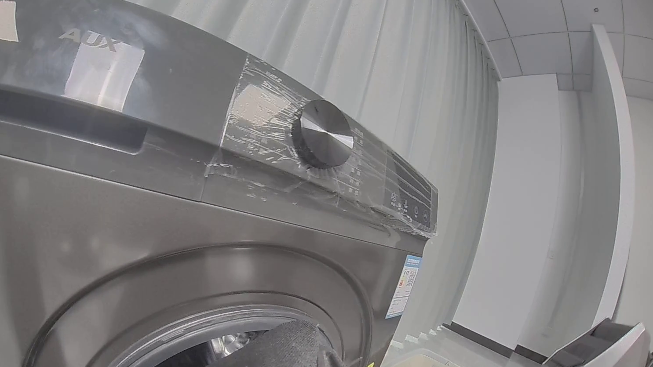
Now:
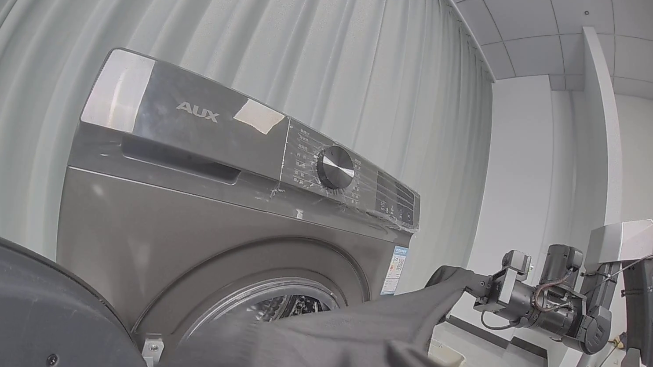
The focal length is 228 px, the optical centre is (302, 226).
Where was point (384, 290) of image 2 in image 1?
[389, 313]
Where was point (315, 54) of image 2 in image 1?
[311, 35]
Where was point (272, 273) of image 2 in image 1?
[220, 300]
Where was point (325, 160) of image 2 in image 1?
[304, 120]
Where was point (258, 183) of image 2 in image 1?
[182, 150]
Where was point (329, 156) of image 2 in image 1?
[312, 115]
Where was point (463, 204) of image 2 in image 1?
[468, 206]
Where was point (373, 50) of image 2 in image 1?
[375, 35]
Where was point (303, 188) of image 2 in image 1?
[266, 163]
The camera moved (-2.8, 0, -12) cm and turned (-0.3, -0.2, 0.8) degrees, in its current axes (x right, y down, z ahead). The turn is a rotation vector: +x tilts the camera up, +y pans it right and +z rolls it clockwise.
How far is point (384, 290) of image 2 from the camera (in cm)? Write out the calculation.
Same point in image 1: (389, 313)
Lens distortion: too large to triangulate
Depth ≈ 47.1 cm
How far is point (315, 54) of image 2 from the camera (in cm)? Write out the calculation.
Same point in image 1: (311, 35)
Lens distortion: too large to triangulate
Depth ≈ 81.5 cm
